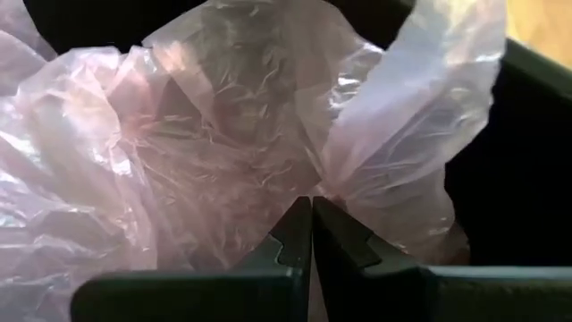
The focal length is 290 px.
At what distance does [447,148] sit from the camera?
10.3 cm

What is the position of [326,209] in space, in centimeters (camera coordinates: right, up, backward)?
(1.3, -1.5, -9.0)

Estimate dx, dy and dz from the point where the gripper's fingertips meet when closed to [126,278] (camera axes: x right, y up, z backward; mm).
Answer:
(-29, 5, 75)

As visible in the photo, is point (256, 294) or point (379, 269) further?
point (379, 269)

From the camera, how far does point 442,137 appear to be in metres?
0.10

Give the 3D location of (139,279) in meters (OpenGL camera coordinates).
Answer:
(-0.017, -0.014, -0.034)

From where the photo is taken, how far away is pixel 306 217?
84 millimetres

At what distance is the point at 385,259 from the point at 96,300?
51 mm

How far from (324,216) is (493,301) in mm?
53

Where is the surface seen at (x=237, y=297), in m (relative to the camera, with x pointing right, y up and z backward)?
(-0.006, -0.016, -0.034)

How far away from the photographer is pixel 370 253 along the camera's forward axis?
0.06 metres

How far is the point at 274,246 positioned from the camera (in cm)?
6.7

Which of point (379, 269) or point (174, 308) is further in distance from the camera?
point (379, 269)

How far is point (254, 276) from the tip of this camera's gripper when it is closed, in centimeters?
7.6

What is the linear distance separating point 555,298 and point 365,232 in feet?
0.14

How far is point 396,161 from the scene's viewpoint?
0.11 meters

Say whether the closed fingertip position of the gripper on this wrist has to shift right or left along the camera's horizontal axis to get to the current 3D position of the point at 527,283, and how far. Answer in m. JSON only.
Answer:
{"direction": "right", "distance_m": 0.018}

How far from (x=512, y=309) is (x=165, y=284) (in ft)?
0.14

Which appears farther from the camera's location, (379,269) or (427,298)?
(379,269)

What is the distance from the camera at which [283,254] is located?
6.3 centimetres

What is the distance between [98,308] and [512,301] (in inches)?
1.95

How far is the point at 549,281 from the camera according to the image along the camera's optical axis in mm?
34

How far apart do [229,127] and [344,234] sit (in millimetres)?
104

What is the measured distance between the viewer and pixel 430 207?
0.11 meters
